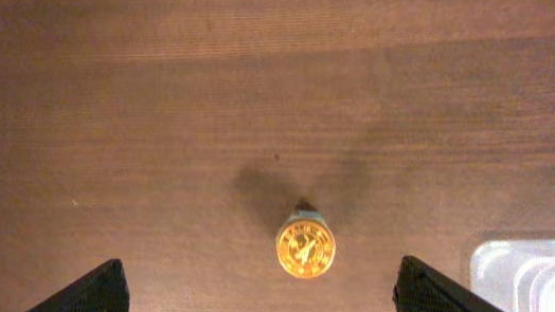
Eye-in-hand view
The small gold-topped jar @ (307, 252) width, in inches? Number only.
1.6
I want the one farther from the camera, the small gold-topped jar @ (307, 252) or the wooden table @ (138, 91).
wooden table
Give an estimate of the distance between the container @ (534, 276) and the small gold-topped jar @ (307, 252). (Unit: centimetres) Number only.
18.1
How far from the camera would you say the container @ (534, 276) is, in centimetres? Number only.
25.9
